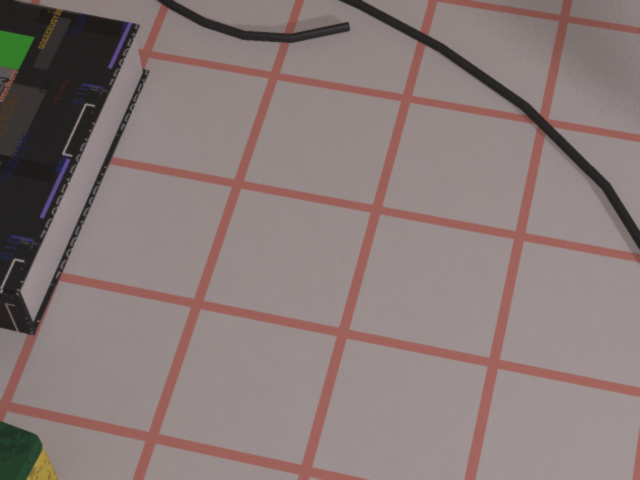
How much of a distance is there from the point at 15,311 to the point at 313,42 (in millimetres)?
159

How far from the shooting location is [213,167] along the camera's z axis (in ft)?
1.691

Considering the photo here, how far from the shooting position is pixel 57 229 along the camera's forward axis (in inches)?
19.13

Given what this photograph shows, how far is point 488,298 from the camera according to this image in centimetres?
48.2

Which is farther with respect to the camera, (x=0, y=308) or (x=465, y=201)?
(x=465, y=201)

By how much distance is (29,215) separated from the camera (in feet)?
1.555

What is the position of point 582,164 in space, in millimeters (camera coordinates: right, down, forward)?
(93, -27, 506)

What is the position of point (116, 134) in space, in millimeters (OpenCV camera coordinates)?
(-75, -39, 524)

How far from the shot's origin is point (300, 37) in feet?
1.783

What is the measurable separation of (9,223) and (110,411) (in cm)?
7.1

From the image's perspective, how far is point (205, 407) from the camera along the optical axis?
0.463 meters

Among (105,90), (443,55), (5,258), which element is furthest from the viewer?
(443,55)

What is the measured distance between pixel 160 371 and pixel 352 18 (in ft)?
0.544

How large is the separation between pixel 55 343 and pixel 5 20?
4.95 inches

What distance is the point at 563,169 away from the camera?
1.671 ft

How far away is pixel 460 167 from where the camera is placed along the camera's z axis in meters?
0.511

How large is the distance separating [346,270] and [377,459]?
0.233ft

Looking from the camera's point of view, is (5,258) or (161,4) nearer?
(5,258)

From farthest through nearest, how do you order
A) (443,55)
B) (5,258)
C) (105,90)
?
(443,55) → (105,90) → (5,258)

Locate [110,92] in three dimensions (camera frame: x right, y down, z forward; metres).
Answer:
(-0.075, -0.053, 0.509)

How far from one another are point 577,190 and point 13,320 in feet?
0.658

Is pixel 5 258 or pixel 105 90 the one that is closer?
pixel 5 258

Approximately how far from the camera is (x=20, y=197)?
0.478 meters
